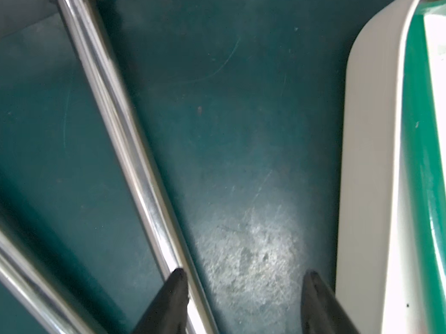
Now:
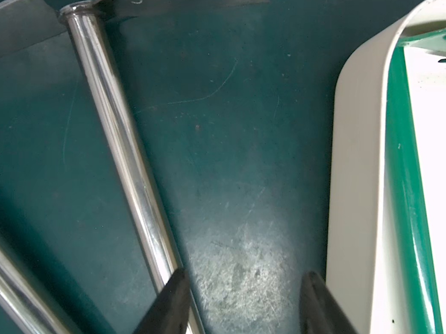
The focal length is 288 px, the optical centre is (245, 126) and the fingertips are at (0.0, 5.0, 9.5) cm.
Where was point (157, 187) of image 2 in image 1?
[159, 171]
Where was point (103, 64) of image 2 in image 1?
[97, 44]
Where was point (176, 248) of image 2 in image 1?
[181, 233]
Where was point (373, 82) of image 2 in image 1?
[388, 55]
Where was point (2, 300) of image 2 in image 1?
[12, 287]
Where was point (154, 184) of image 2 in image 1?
[156, 170]
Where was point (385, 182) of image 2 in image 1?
[401, 164]
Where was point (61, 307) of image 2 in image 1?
[70, 292]
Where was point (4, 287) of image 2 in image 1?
[13, 274]
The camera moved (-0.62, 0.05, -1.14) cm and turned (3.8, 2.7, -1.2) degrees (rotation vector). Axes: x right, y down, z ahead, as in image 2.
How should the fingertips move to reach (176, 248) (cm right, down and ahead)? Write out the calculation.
In image 1: (181, 233)
Lens distortion: small
With the camera's turn undone = (181, 233) rotated by (-3.8, -2.7, 1.2) degrees = (162, 255)
Disparity in x = 162 - 176 = -14 px
Pixels from centre = 162 - 245 = -83 px
Depth = (focal length * move right - pixels from centre * move ahead) / disparity = (288 * (-0.62) - (-83) * (-1.14)) / (-14) = (-178.56 - 94.62) / (-14) = -273.18 / (-14) = 19.5 cm
Right of the camera: about -4.7 cm
Down from the camera: about 7.8 cm
From the fingertips = (right, down, depth) - fingertips = (-4.7, 7.8, 19.5) - (0.0, 5.0, 9.5) = (-4.7, 2.8, 10.0) cm
Between the fingers? no
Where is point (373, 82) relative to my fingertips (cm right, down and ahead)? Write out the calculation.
In image 1: (388, 55)
Lens distortion: small
With the camera's turn undone = (388, 55) rotated by (-3.8, -2.7, 1.2) degrees = (371, 79)
Disparity in y = 79 - 82 = -3 px, too small to triangulate
Depth: about 16.1 cm
Right of the camera: about 7.2 cm
Down from the camera: about -2.3 cm
From the fingertips = (right, down, depth) - fingertips = (7.2, -2.3, 16.1) - (0.0, 5.0, 9.5) = (7.2, -7.3, 6.6) cm
Between the fingers? no
